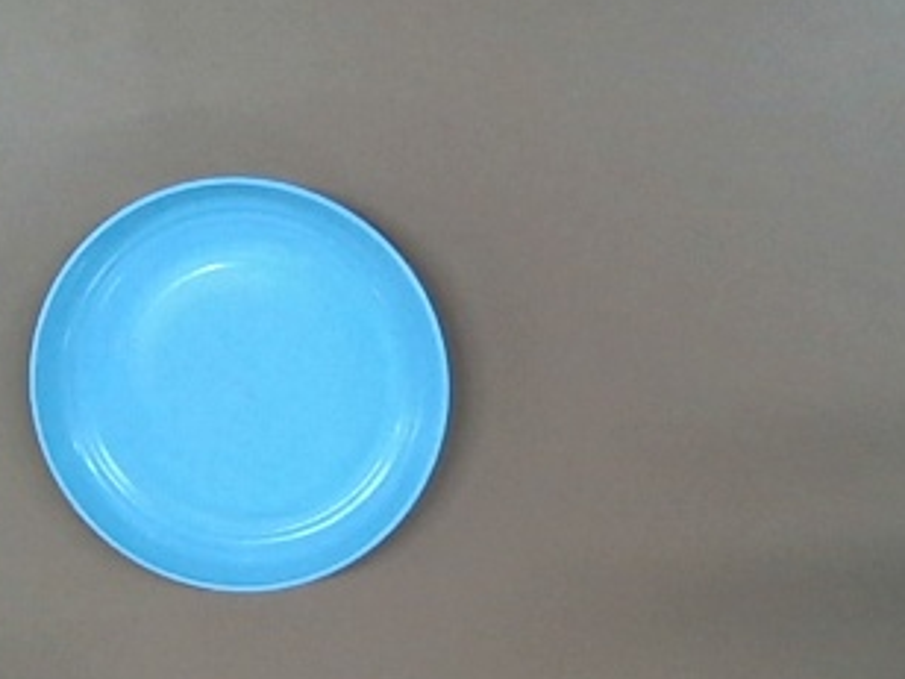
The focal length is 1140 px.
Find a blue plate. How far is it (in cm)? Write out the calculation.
Position in the image: (239, 348)
Edges: (30, 383), (448, 383)
Size in pixels = 448 - 30 = 418 px
Actual size ≈ 20.0 cm
Distance from the camera = focal length · actual size / size in pixels = 1140 · 20.0 / 418 = 54.5 cm
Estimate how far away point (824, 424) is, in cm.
56.3
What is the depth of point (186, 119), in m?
0.543
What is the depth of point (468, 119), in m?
0.540
